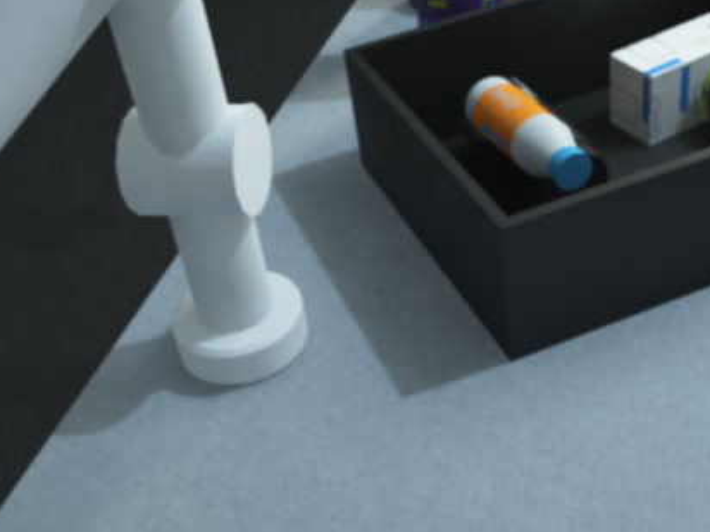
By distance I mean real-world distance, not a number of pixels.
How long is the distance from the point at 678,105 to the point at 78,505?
599 millimetres

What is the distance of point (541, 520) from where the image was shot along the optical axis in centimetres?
66.6

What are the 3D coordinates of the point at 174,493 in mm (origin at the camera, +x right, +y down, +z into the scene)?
(-119, 150, 724)

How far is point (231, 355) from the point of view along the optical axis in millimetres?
774

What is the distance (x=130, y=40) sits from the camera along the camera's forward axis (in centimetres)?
64.2

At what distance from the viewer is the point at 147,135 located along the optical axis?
694mm

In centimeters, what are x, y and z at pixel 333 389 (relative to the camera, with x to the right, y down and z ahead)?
(-1.5, 8.9, 77.8)

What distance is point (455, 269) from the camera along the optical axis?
828 mm

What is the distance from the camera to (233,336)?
2.575 feet

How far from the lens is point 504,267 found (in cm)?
72.2

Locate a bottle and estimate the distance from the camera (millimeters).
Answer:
(528, 133), 802 millimeters

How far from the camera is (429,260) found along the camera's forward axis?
0.88 m
